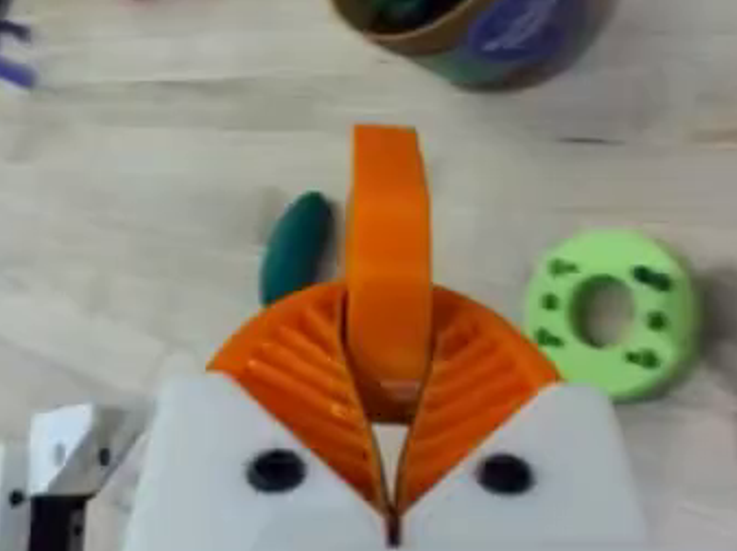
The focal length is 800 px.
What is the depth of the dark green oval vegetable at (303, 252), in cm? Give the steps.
Real span ≈ 3.8 cm
Endpoints: (270, 242), (322, 258)
Span in the image = √((322 − 270)² + (258 − 242)²) = 54 px
Depth = focal length × real span / span in the image = 800 × 3.8 / 54 = 56.3 cm
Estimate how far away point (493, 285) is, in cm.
47.1
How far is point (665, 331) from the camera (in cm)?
38.3
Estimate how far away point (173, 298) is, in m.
0.645
